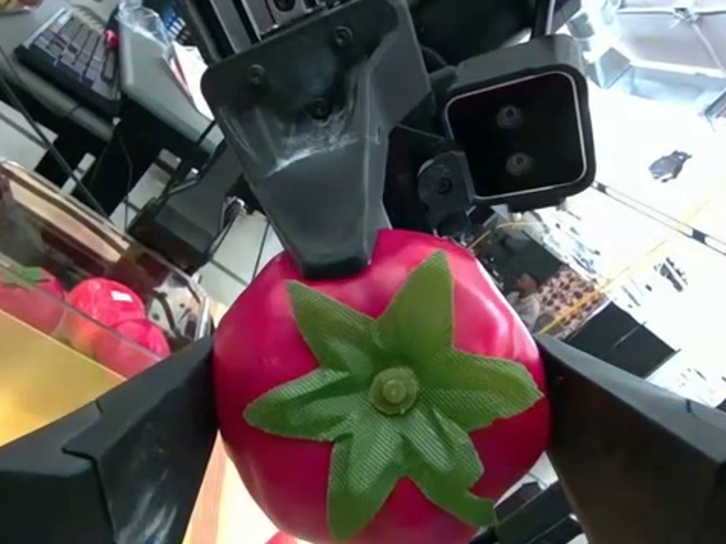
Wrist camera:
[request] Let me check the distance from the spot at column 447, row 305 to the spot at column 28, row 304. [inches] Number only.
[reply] 16.2
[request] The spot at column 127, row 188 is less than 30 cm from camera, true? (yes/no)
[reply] no
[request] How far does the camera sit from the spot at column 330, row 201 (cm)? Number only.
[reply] 10.4
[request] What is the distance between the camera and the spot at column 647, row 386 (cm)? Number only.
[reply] 8.3
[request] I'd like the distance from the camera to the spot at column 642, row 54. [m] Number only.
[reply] 3.997
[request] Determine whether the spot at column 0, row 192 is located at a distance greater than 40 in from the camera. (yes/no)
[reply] no
